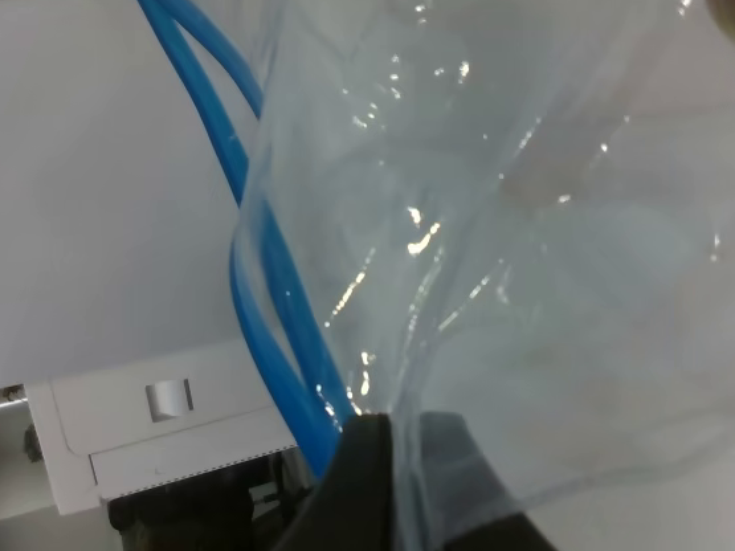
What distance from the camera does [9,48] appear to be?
72.6 cm

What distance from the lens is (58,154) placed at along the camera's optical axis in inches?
30.51

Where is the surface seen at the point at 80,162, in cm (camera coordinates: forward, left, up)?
(78.3, 27.9, 11.0)

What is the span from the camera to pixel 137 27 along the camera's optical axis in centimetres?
74.6

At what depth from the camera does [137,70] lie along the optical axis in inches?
30.01

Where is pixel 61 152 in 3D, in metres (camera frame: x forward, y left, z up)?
(0.775, 0.294, 0.118)

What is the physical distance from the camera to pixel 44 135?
0.764 m

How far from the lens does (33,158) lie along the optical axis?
2.526 ft

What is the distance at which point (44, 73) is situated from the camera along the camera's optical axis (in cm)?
74.2

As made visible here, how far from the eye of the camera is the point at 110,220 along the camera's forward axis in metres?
0.817

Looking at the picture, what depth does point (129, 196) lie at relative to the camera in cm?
81.2
